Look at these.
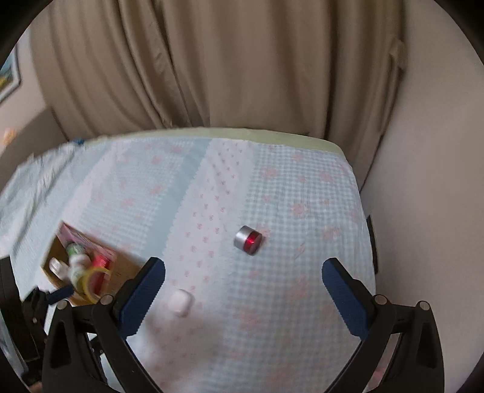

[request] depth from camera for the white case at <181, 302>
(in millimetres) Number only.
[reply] 343
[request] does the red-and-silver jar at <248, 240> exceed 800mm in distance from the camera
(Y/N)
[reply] N
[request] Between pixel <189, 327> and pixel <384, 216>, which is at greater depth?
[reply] pixel <384, 216>
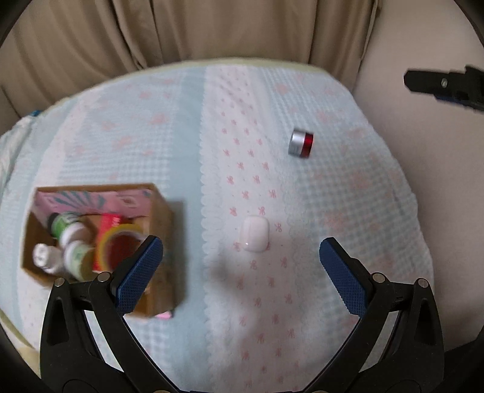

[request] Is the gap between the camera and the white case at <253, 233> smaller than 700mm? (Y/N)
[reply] Y
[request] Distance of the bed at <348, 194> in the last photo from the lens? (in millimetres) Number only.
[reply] 350
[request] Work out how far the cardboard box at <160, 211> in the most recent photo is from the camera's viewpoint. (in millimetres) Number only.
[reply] 253
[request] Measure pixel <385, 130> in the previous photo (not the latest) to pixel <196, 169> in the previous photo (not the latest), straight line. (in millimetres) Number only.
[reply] 716
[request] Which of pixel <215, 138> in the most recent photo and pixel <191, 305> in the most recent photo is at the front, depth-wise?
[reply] pixel <191, 305> in the most recent photo
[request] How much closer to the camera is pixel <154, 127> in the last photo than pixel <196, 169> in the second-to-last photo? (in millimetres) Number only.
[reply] 171
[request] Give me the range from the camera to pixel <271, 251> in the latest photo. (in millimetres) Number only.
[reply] 295
